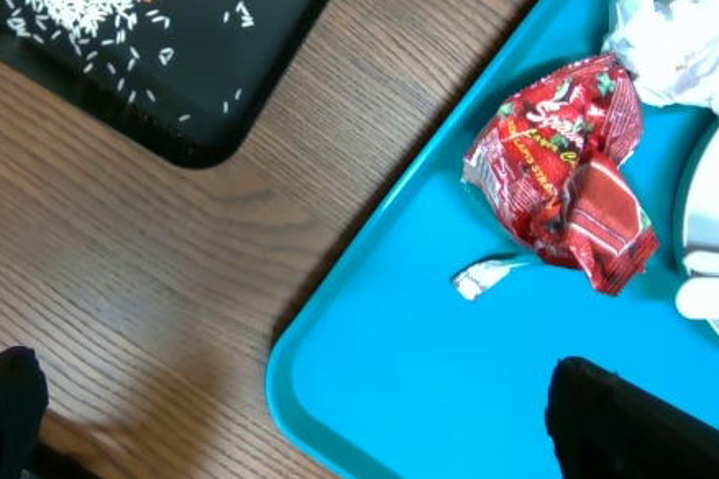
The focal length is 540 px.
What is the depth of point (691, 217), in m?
0.29
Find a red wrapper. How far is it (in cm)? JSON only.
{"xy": [549, 151], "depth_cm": 27.8}
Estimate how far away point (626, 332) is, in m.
0.31
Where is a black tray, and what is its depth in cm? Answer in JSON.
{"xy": [187, 115], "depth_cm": 28.8}
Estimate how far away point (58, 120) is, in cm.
28.8
